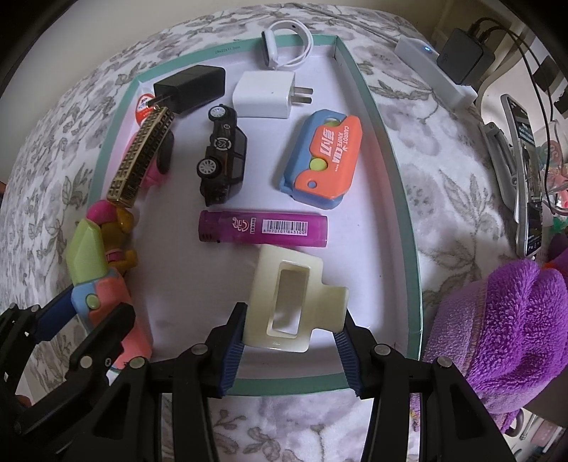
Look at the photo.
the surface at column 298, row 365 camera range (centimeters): 12.5
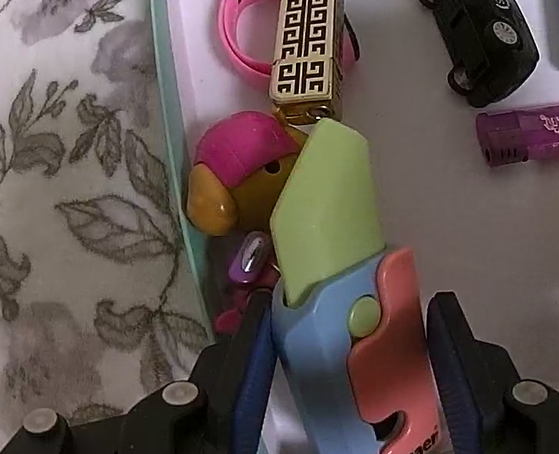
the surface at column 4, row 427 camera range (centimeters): 17.5
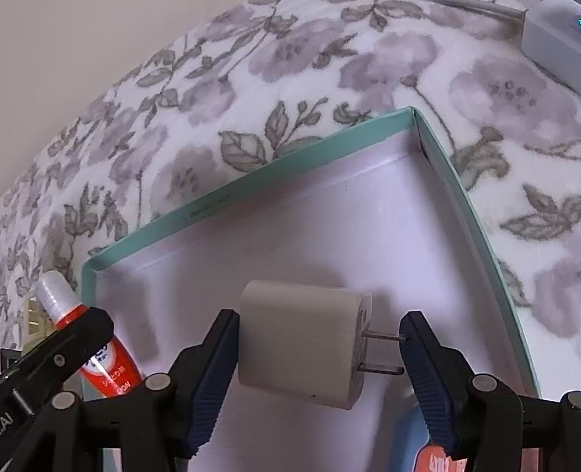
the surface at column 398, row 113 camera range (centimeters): 13.6
